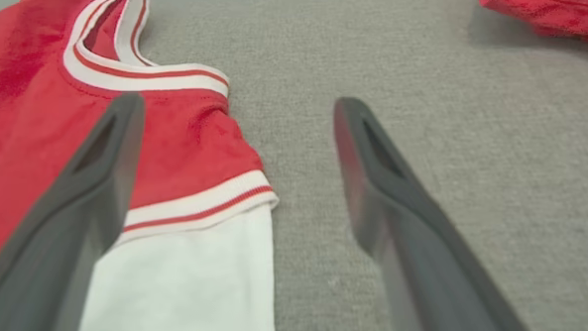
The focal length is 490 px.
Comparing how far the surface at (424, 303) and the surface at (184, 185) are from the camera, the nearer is the surface at (424, 303).
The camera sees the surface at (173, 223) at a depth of 18.6 centimetres.
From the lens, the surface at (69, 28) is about 27.6 centimetres away.
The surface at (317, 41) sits 29.0 centimetres from the camera.
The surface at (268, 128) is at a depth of 23.3 centimetres.
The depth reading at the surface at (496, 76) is 24.8 centimetres.
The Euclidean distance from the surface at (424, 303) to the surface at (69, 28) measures 27.5 centimetres.
